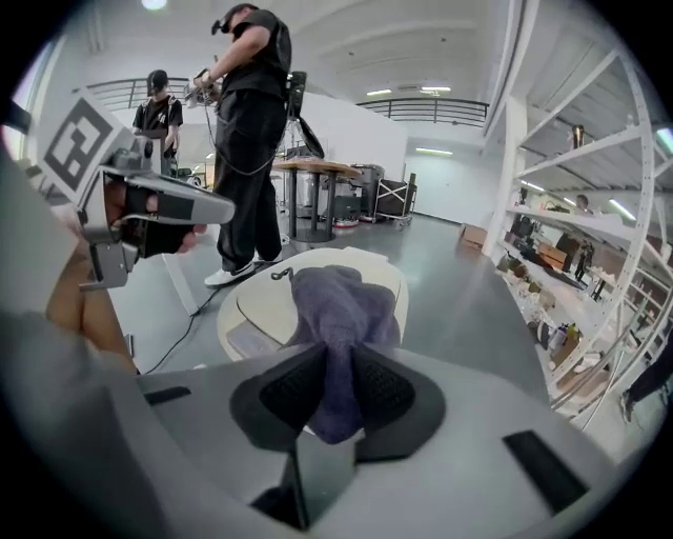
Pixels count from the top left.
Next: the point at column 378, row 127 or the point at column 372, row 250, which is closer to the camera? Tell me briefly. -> The point at column 372, row 250 is closer to the camera.
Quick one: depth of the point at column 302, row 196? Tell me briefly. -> It's 260 centimeters away.
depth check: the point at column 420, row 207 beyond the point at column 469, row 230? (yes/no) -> yes
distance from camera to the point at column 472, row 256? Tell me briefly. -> Somewhere near 172 centimeters.
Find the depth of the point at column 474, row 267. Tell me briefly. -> About 138 centimeters.
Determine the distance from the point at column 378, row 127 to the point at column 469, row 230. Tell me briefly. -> Looks like 278 centimeters.
